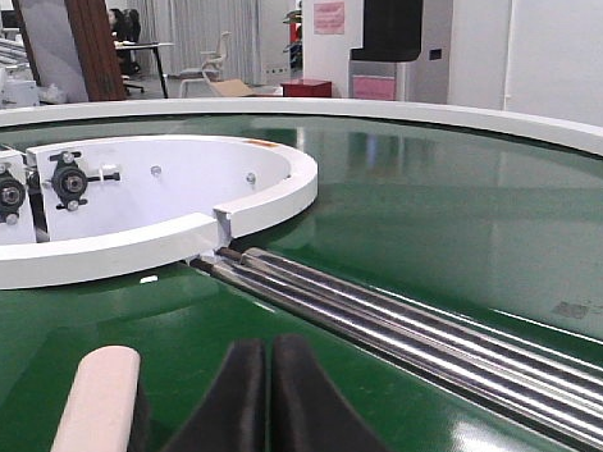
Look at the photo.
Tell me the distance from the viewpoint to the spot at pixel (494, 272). about 64.6 cm
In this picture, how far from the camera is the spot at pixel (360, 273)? about 65.2 cm
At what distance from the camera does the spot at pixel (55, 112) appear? about 157.0 cm
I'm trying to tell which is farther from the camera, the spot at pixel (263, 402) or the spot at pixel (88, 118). the spot at pixel (88, 118)
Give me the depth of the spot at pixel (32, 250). about 60.8 cm
